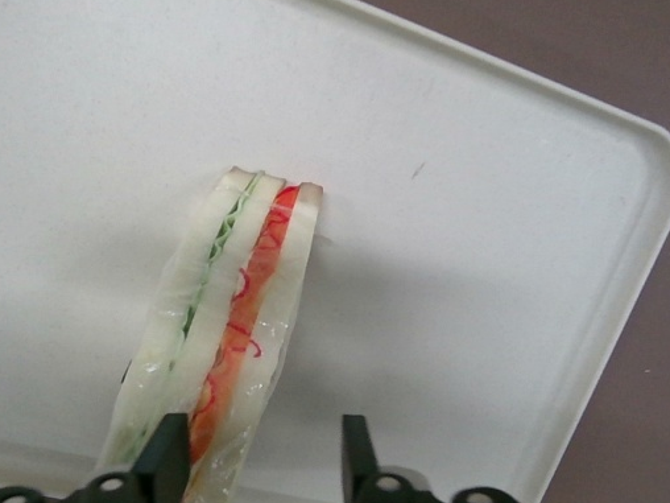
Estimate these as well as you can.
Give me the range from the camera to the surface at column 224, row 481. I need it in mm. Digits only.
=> 159
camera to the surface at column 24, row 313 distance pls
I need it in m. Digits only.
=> 0.229
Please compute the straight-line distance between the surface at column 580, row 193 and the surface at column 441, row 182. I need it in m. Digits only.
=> 0.076
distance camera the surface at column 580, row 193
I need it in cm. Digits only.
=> 27.2
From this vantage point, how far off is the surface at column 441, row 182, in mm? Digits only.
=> 256
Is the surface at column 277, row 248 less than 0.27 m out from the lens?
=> Yes.
